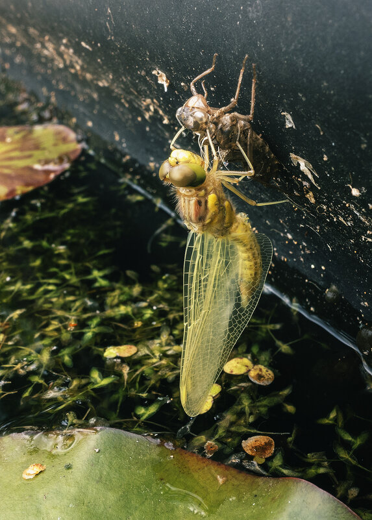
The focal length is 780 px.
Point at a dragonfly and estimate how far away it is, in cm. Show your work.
Position in the image: (213, 267)
Edge pixels: (200, 411), (211, 143)
Span in pixels = √((211 − 200)² + (411 − 143)²) = 268 px
Real span ≈ 4.1 cm
Distance from the camera = focal length × real span ÷ span in pixels = 780 × 4.1 ÷ 268 = 11.9 cm
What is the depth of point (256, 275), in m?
0.120
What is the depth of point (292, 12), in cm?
9.1
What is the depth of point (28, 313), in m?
0.132
